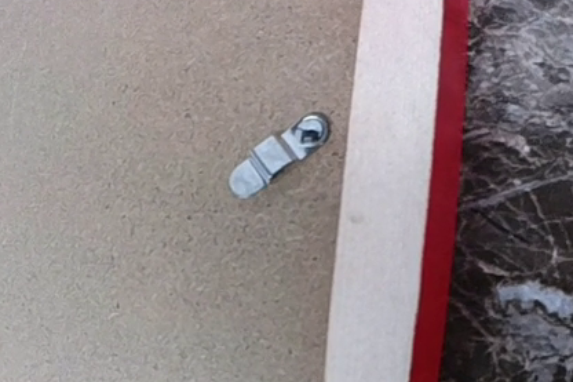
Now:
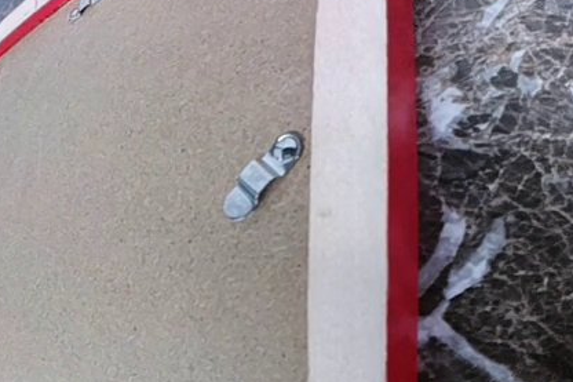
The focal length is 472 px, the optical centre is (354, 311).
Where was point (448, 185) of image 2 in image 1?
out of view
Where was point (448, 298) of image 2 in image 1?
out of view
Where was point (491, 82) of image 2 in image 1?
out of view
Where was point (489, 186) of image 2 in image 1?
out of view
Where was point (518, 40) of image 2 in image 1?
out of view
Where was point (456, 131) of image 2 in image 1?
out of view
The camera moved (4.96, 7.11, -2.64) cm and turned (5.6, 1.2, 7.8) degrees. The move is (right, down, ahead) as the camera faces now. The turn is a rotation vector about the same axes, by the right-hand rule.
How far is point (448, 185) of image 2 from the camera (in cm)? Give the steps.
In image 1: out of view, so can't triangulate
Estimated depth: about 9.7 cm
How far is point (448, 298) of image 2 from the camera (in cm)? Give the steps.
In image 1: out of view, so can't triangulate
Estimated depth: about 9.8 cm
